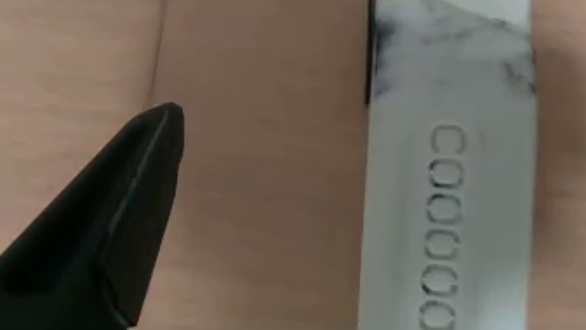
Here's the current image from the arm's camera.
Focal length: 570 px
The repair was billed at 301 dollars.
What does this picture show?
A white, marble-patterned object with a column of raised rounded marks lies on a light brown surface, with a dark, tapered gripper finger at the left.
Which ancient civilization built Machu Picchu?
The Inca
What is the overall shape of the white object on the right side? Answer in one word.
Rectangular
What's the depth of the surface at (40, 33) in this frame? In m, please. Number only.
0.188
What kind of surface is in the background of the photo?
A light brown, wood-like surface
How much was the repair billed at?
301 dollars
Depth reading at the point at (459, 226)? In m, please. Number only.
0.151
